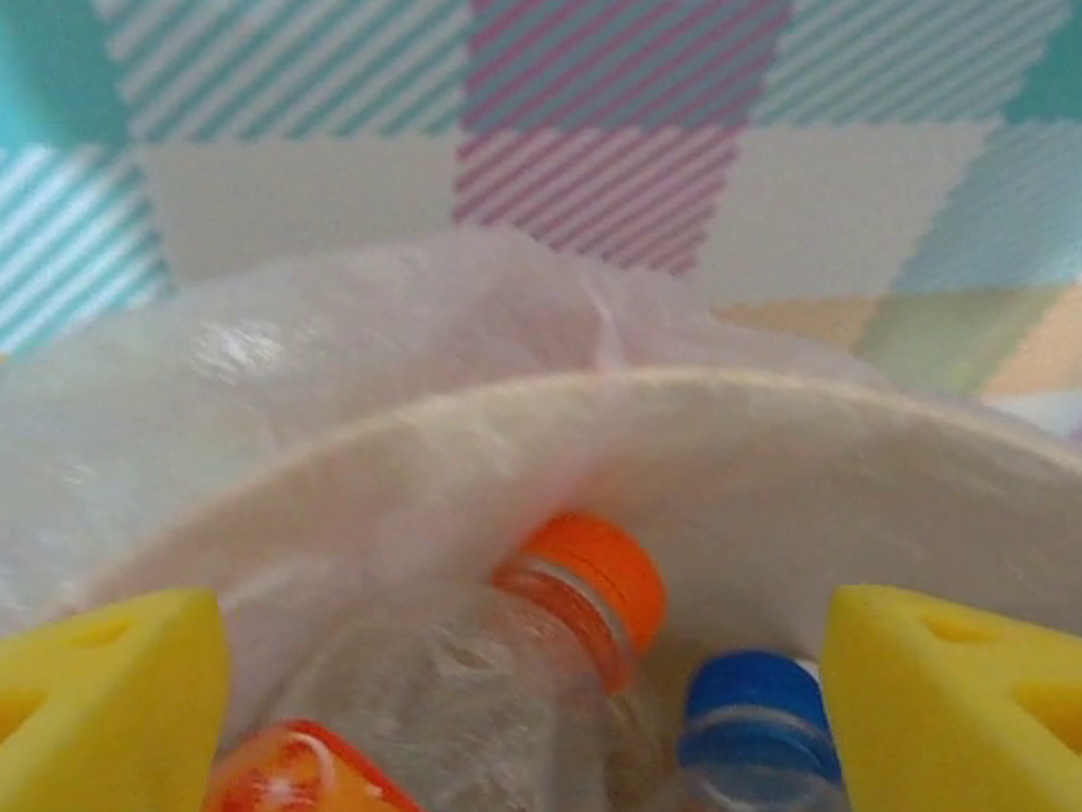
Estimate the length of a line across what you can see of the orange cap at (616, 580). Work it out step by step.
Physical span ≈ 3.0 cm
Edges: (547, 520), (662, 619)
Span in the image = sqrt((662 - 547)^2 + (619 - 520)^2) = 152 px
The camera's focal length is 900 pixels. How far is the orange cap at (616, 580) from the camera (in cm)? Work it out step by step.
Depth = focal length * physical span / span in the image = 900 * 3.0 / 152 = 17.8 cm
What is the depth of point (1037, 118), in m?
0.290
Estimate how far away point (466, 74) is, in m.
0.238
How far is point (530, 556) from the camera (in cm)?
17.0
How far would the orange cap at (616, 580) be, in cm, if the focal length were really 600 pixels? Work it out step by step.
Depth = focal length * physical span / span in the image = 600 * 3.0 / 152 = 11.8 cm
